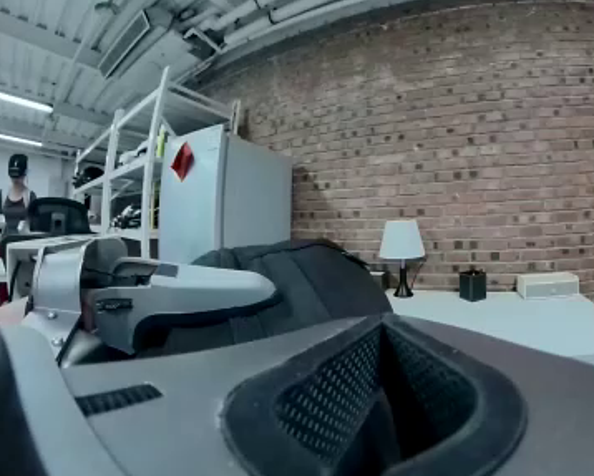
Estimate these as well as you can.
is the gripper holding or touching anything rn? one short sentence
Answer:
It looks to be up against a dark grey fabric bag, but I can't tell if it's actually gripping it.
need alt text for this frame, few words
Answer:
Wrist-cam view of a workshop with a brick wall
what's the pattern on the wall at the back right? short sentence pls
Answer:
It's bare reddish-brown brick with scattered darker bricks.
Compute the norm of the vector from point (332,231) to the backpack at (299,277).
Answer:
Around 131.9 centimeters.
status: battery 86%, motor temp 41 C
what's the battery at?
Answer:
86%
